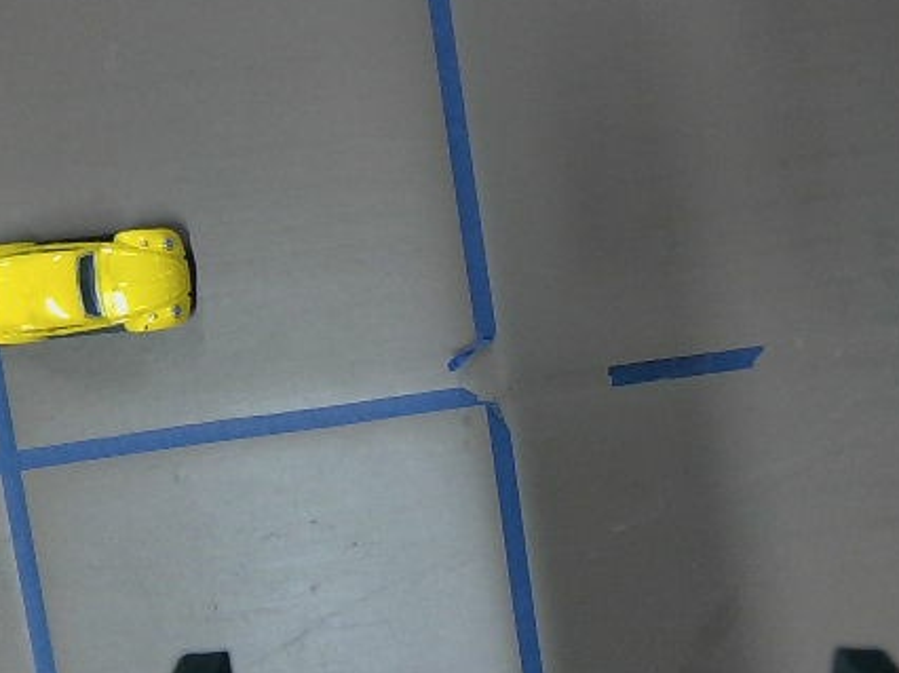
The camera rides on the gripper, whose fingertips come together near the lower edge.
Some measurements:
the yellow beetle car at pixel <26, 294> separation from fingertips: 36.4 centimeters
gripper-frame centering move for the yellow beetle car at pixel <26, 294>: left: 21.3 centimeters, up: 3.4 centimeters
